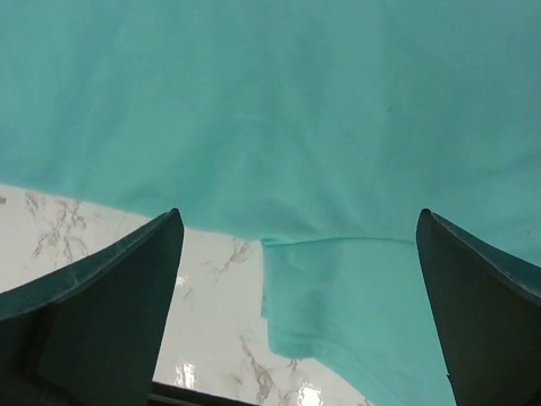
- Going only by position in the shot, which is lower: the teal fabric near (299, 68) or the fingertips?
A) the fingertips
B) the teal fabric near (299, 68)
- A) the fingertips
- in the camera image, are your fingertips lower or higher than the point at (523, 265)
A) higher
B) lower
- A) higher
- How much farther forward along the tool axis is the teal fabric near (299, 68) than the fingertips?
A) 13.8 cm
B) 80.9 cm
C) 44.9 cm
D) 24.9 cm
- A) 13.8 cm
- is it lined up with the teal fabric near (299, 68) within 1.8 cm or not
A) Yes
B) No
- B) No
